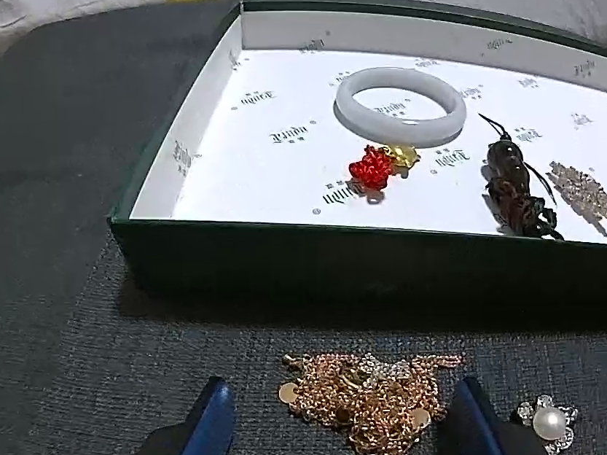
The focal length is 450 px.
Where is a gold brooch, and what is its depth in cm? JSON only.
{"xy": [382, 405], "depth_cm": 12.1}
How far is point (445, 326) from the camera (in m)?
0.145
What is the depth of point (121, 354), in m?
0.130
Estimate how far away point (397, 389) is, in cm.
12.6
